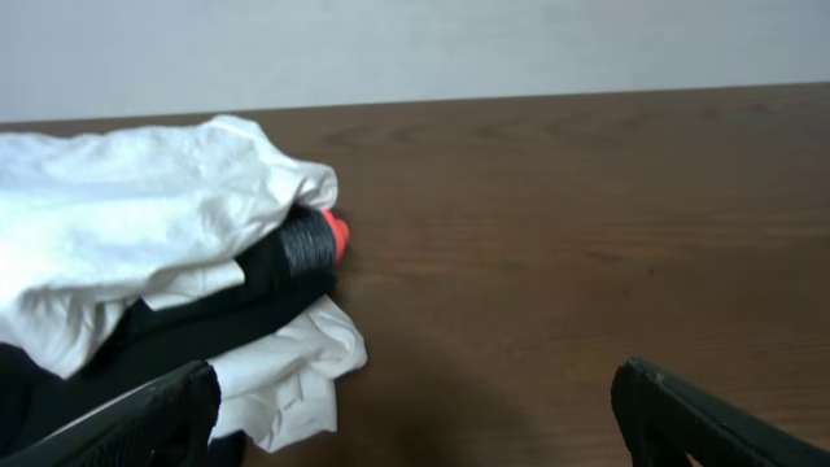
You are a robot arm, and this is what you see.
(1) Is the white garment located at (278, 374) located at the right of the gripper, in this picture? (yes/no)
Solution: No.
(2) Tell me the distance from the camera to the white garment located at (278, 374). In millimeters, please.
Solution: 241 mm.
